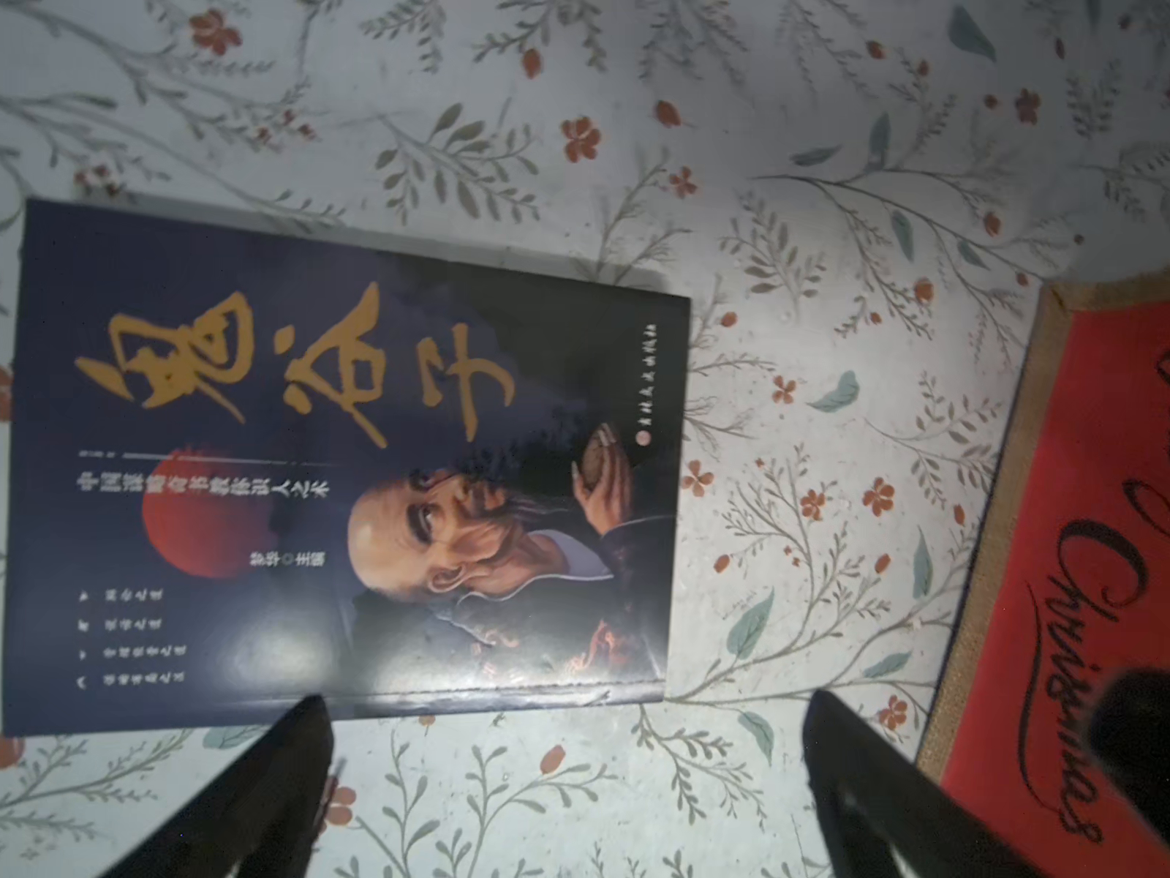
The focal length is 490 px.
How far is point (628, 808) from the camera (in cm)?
20.2
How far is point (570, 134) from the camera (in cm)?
19.2
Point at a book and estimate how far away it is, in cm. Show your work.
Pixel: (347, 455)
Endpoints: (329, 705), (357, 247)
Apparent size = √((357 - 329)² + (705 - 247)²) = 459 px
Physical size ≈ 14.4 cm
Distance = focal length × physical size / apparent size = 490 × 14.4 / 459 = 15.4 cm
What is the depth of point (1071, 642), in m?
0.208
